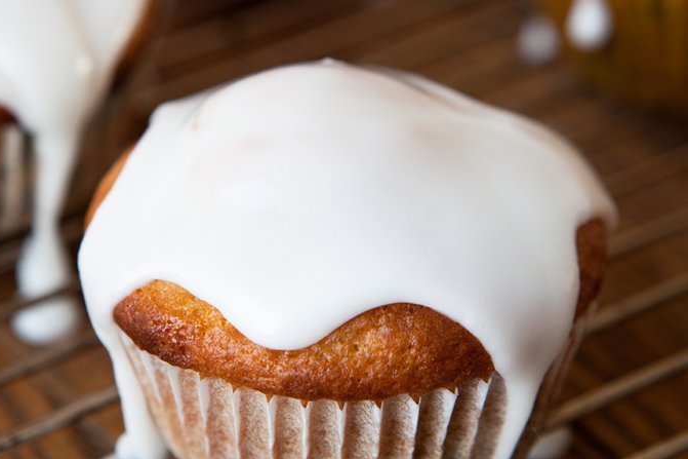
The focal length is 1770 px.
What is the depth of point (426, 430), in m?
0.254
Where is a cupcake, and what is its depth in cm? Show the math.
Location: (340, 287)
Edge pixels: (90, 311), (603, 258)
Apparent size = √((603 − 90)² + (311 − 258)²) = 516 px
True size ≈ 7.3 cm
Depth = focal length × true size / apparent size = 1770 × 7.3 / 516 = 25.0 cm
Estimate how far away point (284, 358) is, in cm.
24.2
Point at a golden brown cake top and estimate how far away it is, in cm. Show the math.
Location: (336, 356)
Edge pixels: (131, 336), (587, 307)
Apparent size = √((587 − 131)² + (336 − 307)²) = 457 px
True size ≈ 6.3 cm
Depth = focal length × true size / apparent size = 1770 × 6.3 / 457 = 24.4 cm
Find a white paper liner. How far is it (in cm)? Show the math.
Location: (334, 440)
Edge pixels: (158, 427), (527, 444)
Apparent size = √((527 − 158)² + (444 − 427)²) = 369 px
True size ≈ 5.4 cm
Depth = focal length × true size / apparent size = 1770 × 5.4 / 369 = 25.9 cm
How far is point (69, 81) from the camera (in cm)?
30.0
